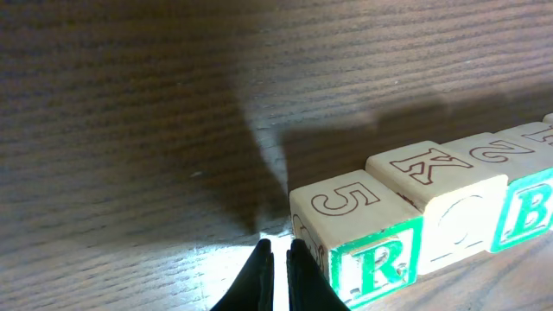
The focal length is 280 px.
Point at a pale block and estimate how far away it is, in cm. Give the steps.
Location: (523, 161)
Edge pixels: (489, 133), (536, 236)
Apparent size = √((536 − 489)² + (236 − 133)²) = 113 px
True size ≈ 4.1 cm
Depth = focal length × true size / apparent size = 280 × 4.1 / 113 = 10.2 cm
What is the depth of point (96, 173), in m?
0.074
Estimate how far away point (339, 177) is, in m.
0.099
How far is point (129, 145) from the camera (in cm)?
7.4
